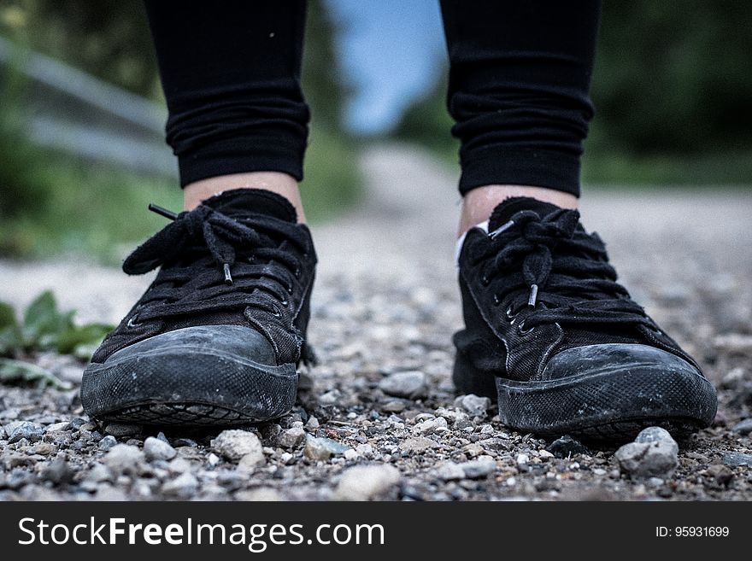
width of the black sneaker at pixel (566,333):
10 cm
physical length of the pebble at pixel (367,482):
3 cm
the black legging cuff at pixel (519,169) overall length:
7 cm
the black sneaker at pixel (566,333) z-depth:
59 cm
